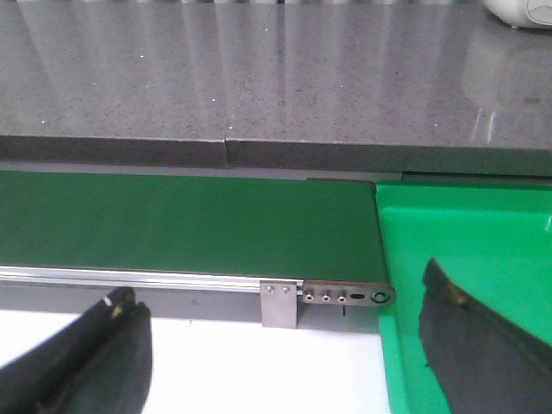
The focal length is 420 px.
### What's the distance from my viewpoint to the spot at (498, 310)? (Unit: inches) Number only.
17.0

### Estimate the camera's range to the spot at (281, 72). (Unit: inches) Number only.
27.1

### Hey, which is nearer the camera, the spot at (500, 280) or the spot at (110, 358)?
spot at (110, 358)

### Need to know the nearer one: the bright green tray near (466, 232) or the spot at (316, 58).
bright green tray near (466, 232)

